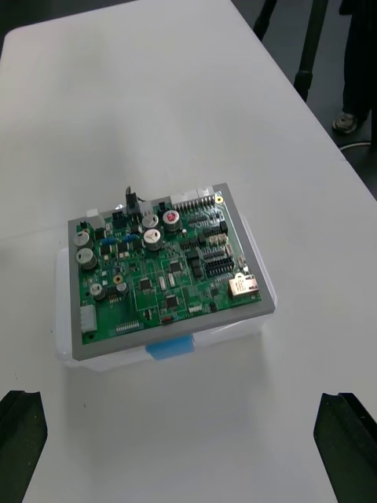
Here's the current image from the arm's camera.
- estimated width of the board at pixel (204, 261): 17 centimeters
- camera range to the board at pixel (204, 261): 31 centimeters
